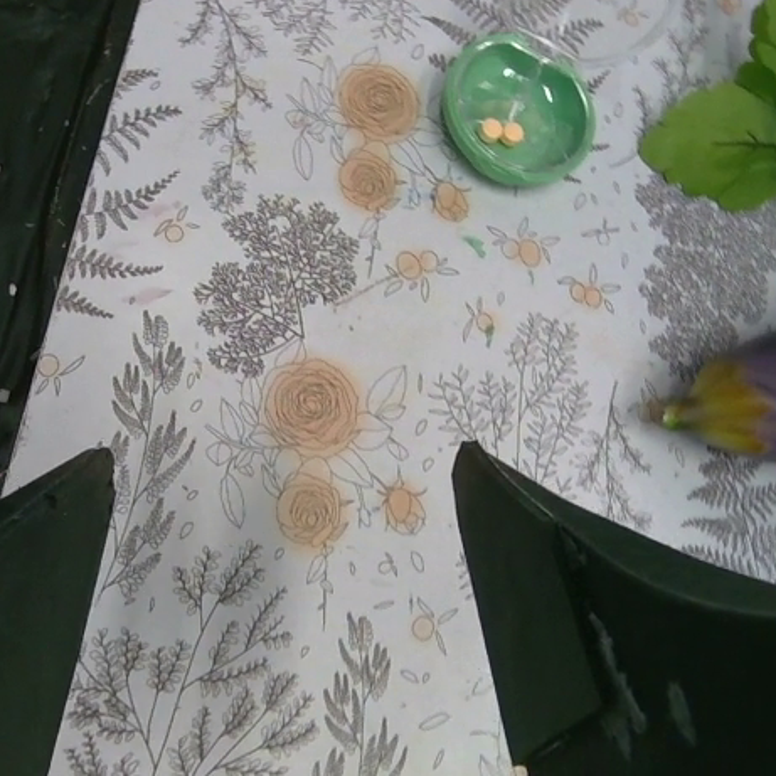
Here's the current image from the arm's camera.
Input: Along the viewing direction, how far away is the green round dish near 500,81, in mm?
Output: Approximately 311 mm
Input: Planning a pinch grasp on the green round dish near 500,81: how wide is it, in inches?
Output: Approximately 2.8 in
